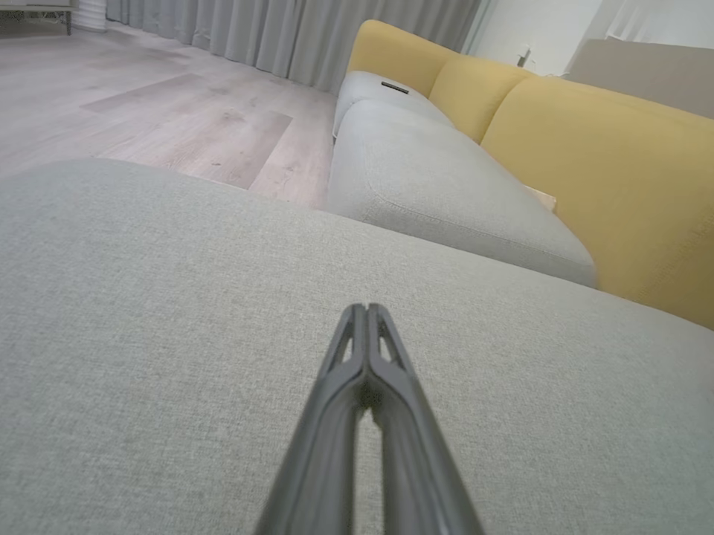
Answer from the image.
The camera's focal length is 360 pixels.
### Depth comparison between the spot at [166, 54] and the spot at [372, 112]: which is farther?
The spot at [166, 54]

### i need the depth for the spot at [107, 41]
97in

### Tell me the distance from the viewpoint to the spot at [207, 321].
9in

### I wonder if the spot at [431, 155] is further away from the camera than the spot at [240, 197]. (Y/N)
Y

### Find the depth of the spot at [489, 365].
11in

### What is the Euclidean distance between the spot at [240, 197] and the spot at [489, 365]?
12in

